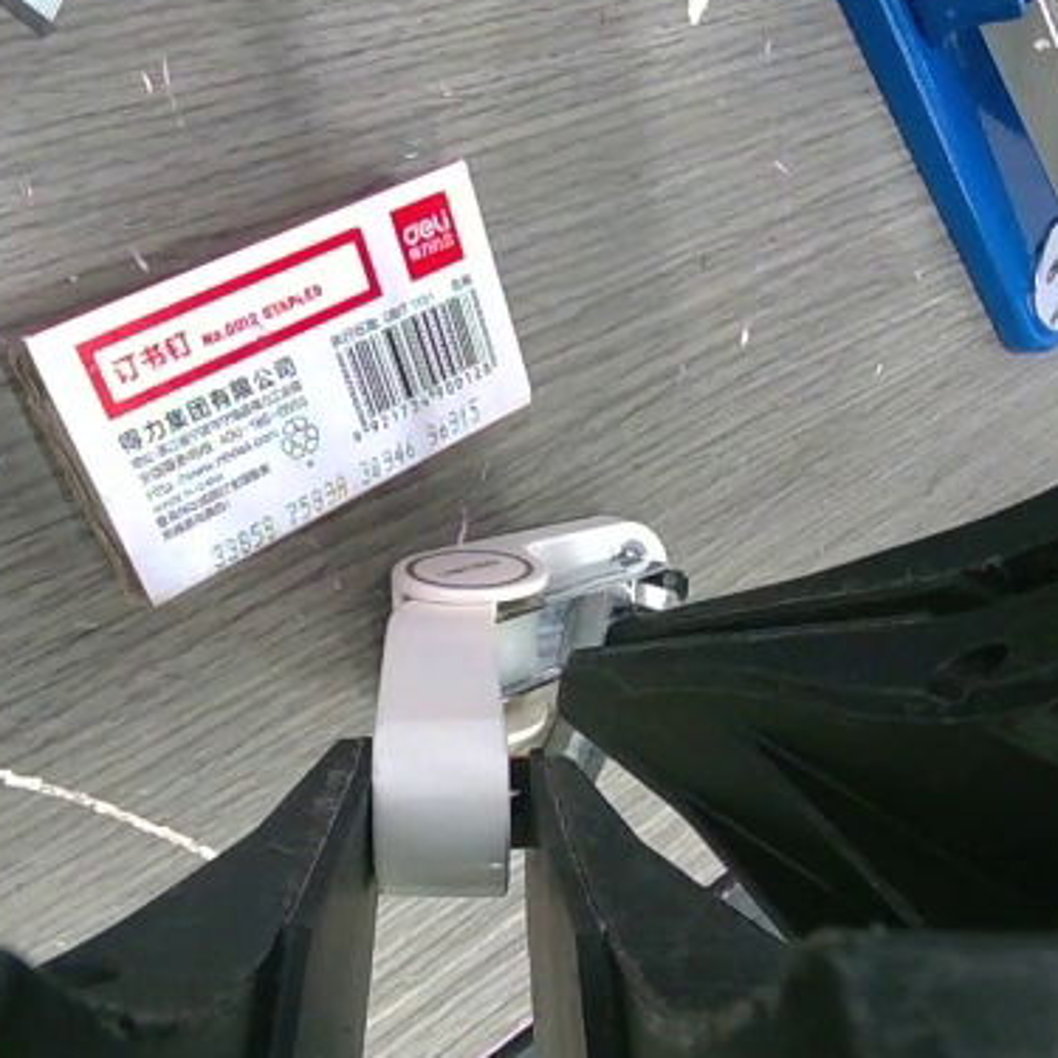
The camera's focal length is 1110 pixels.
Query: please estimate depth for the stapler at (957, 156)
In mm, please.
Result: 240
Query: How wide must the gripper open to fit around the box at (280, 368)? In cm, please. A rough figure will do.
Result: 4
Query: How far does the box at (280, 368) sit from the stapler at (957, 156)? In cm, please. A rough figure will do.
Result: 17
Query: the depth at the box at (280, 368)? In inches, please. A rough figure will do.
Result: 6
